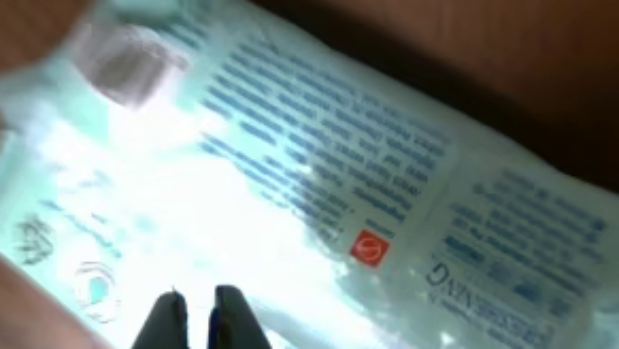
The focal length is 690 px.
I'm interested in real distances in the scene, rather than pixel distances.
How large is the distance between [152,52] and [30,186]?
0.04 m

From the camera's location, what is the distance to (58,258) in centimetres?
14.2

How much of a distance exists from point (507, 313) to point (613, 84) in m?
0.05

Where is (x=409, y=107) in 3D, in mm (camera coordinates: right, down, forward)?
(16, -11, 119)

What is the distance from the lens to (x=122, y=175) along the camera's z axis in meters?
0.13

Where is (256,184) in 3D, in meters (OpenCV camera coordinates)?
(-0.010, 0.002, 0.121)

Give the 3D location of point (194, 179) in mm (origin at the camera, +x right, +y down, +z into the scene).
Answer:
(-21, 1, 125)

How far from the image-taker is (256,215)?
123 mm

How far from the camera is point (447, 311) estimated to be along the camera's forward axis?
12.0 cm

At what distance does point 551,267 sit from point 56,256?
0.307ft

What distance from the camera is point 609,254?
117 millimetres

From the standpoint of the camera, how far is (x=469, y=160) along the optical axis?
11.9cm

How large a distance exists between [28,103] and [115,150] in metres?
0.02

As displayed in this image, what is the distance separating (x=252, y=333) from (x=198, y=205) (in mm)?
49

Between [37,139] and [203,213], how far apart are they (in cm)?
4.0

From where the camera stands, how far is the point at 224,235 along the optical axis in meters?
0.13

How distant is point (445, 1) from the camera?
0.14 meters

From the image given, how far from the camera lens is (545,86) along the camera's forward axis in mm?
136
